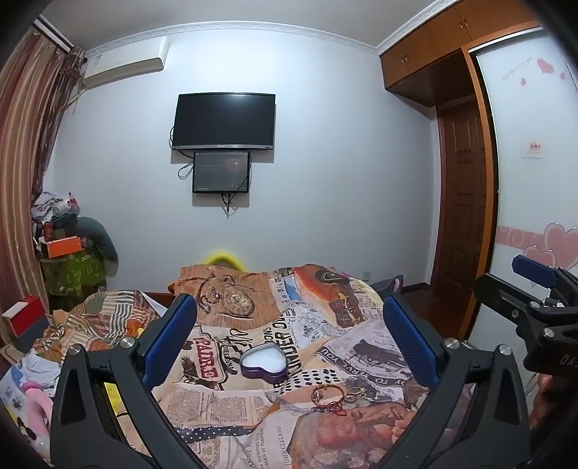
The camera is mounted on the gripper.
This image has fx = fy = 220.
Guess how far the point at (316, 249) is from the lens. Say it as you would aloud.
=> one hundred seventy-four centimetres
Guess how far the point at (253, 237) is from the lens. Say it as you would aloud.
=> one hundred sixty-one centimetres
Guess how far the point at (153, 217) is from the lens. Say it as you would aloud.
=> one hundred forty-one centimetres
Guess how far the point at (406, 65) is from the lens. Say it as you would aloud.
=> one hundred twenty-eight centimetres
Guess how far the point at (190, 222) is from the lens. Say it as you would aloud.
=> one hundred forty-nine centimetres
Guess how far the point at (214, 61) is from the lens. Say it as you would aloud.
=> one hundred thirty-one centimetres
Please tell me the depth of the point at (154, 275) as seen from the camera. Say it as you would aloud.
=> one hundred forty-seven centimetres
